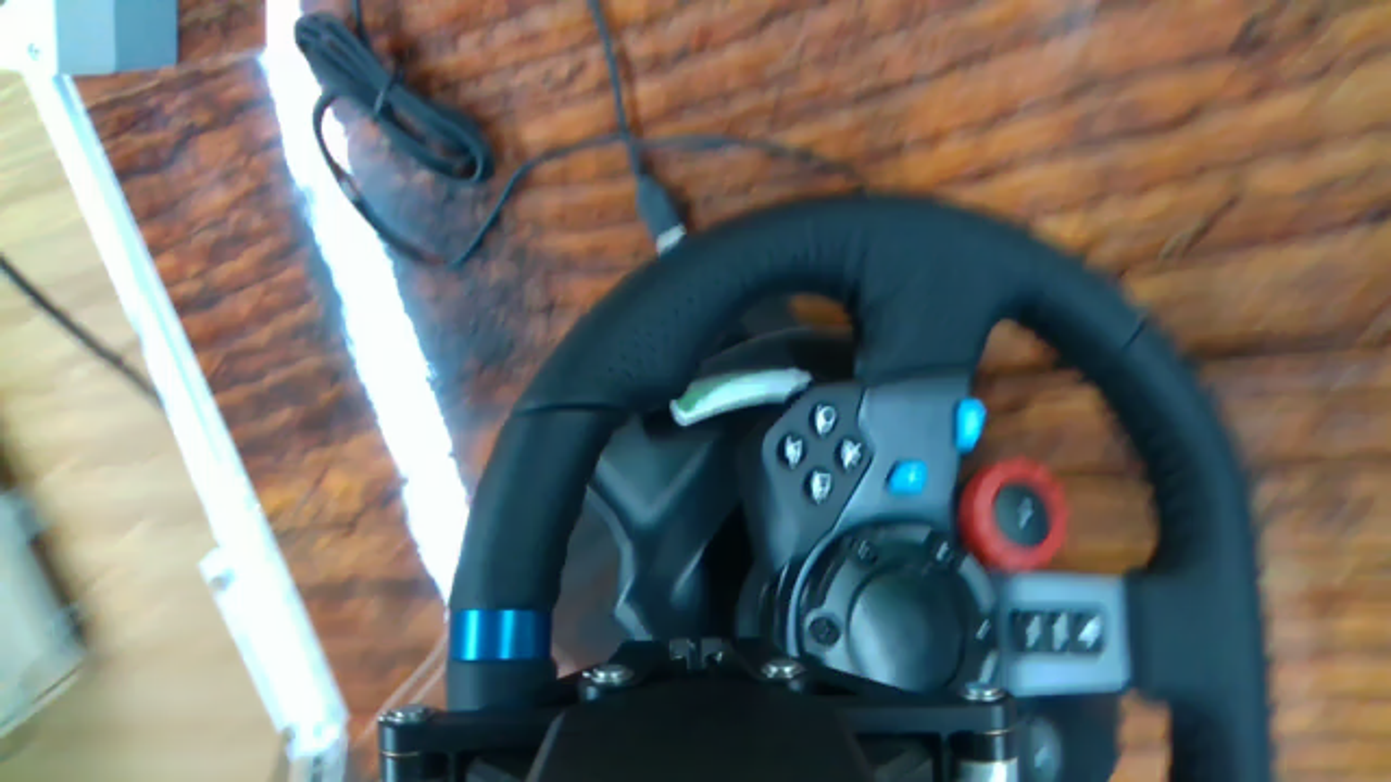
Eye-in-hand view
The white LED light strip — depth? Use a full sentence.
From the viewpoint of this photo, the white LED light strip is 622 mm away.
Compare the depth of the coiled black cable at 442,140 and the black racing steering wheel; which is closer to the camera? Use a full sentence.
Of the coiled black cable at 442,140 and the black racing steering wheel, the lower depth value goes to the black racing steering wheel.
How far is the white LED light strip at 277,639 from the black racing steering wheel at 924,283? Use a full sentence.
The distance from the white LED light strip at 277,639 to the black racing steering wheel at 924,283 is 497 mm.
